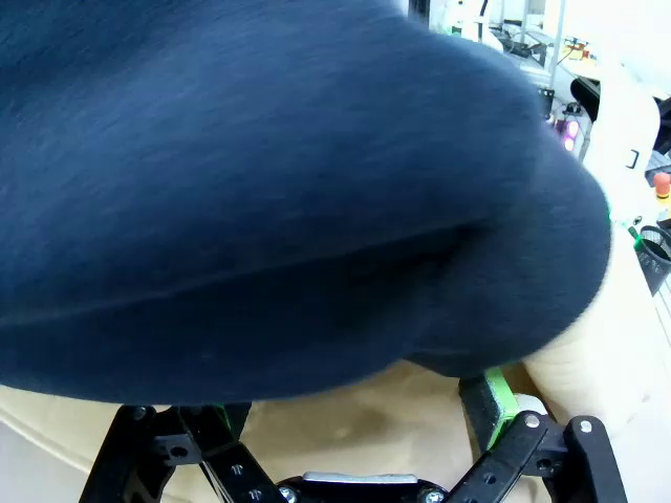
1. Which one is more in the foreground, the point at (584, 70) or the point at (31, 435)?
point at (31, 435)
2. If you stretched a string from the point at (452, 463) straight to the point at (413, 469), how long would it be in millimetres? Digits only.
26
3. How far does the point at (584, 70) sit from the point at (538, 48) in millimetres? Digits only.
343
4. So how far away from us is the point at (413, 469) in this picture in millimetres? Digits only.
214
5. Tell me whether the point at (629, 168) is closer to the camera than the point at (452, 463).
No.
6. Does the camera see the point at (621, 116) from a shorter distance than the point at (538, 48)?
Yes.
7. Give me the direct distance from the point at (629, 168) to the point at (31, 435). I need it in millimetres. Digits only.
799
